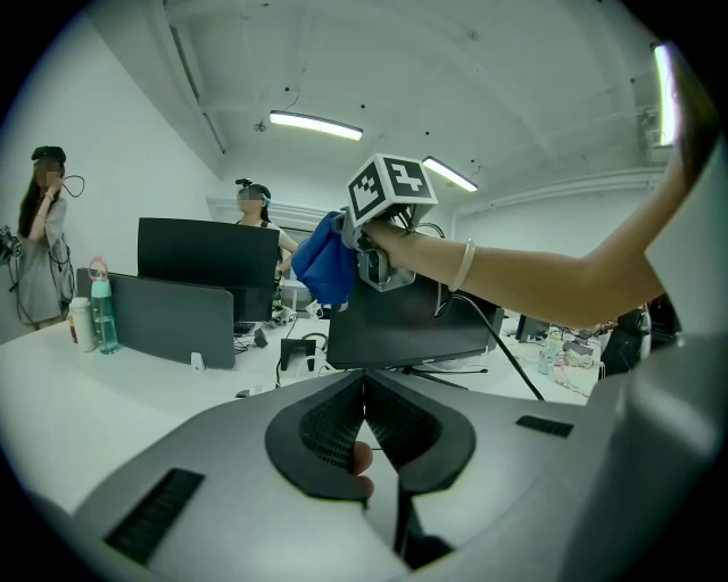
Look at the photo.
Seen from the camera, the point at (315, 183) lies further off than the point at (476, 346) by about 2290 mm.
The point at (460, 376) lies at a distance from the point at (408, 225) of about 624 mm.
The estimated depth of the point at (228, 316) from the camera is 397 mm.
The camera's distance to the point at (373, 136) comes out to 2213 mm.
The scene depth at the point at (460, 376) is 556 mm.
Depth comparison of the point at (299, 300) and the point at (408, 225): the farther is the point at (299, 300).
